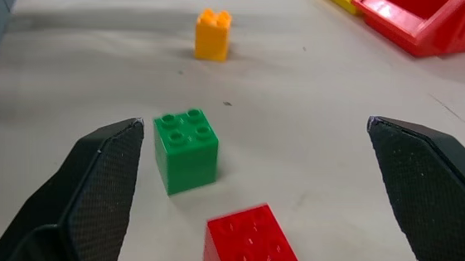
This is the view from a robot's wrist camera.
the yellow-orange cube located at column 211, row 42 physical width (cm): 2.9
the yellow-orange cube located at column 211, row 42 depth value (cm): 30.2
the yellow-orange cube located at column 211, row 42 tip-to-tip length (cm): 4.4
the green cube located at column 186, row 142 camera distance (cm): 18.1
